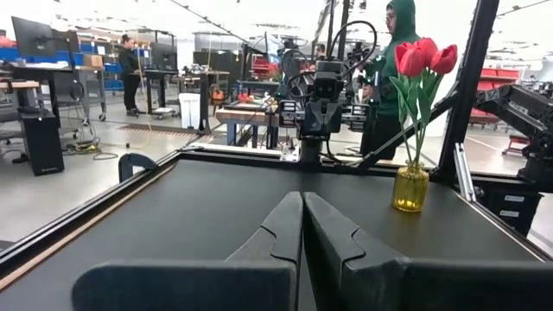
In a smallest-to-largest lineup, would putting the vase seen at (411, 176) before the red tulip seen at (444, 60) be a mistake?
Answer:
yes
Would making a life-size cutout of the vase seen at (411, 176) as large as the red tulip seen at (444, 60) really is require scaling it up?
Answer:
no
